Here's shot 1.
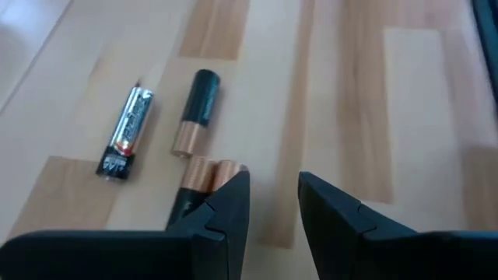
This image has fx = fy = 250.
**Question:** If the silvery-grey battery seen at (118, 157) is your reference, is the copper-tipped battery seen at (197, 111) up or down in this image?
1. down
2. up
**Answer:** 2

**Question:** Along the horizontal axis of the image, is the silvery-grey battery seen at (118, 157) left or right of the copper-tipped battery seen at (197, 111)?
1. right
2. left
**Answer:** 2

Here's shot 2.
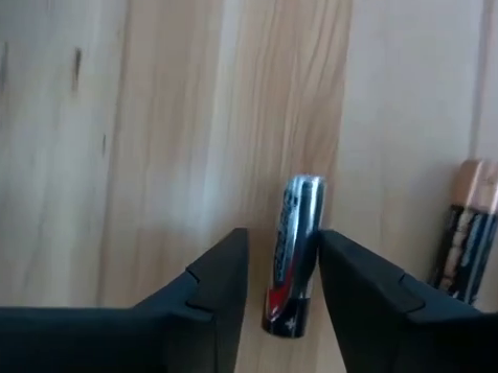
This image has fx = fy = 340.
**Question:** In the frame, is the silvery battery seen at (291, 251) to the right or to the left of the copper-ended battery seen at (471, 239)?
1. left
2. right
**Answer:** 1

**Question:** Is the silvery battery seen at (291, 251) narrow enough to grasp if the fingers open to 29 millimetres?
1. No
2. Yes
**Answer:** 2

